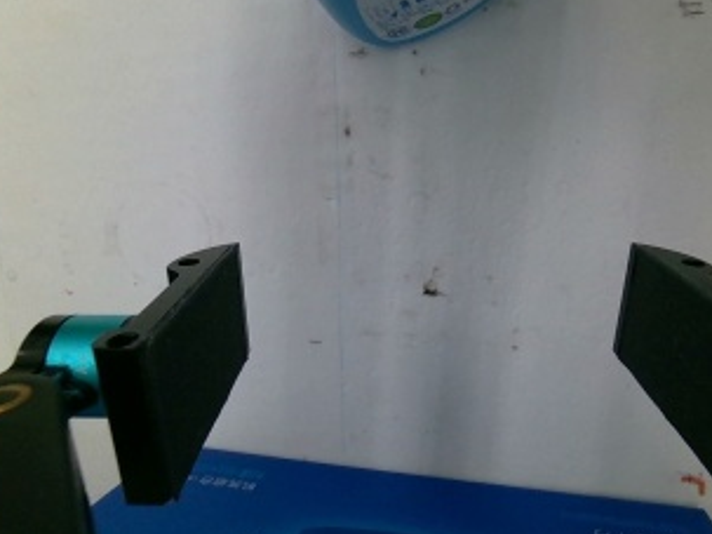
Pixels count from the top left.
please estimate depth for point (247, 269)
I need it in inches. About 9.2 in.
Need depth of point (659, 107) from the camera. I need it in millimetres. The depth is 185 mm.
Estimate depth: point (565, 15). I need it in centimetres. Maybe 18.8 cm.
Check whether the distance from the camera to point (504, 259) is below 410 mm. Yes
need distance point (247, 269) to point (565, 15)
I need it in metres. I'd say 0.167 m.
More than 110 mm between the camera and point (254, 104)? Yes
